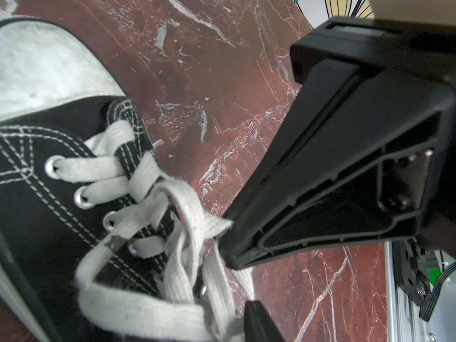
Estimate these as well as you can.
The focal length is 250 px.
Where is the scuffed white toe cap @ x=34, y=69 vertically in the frame compared to the sneaker, up or down?
[A] up
[B] down
Answer:
[A] up
Are the fingertips left or right of the sneaker from this viewpoint?
[A] right
[B] left
Answer:
[A] right
To back the gripper away from the scuffed white toe cap @ x=34, y=69 along the image's horizontal axis, should it move left or right?
[A] right
[B] left
Answer:
[A] right
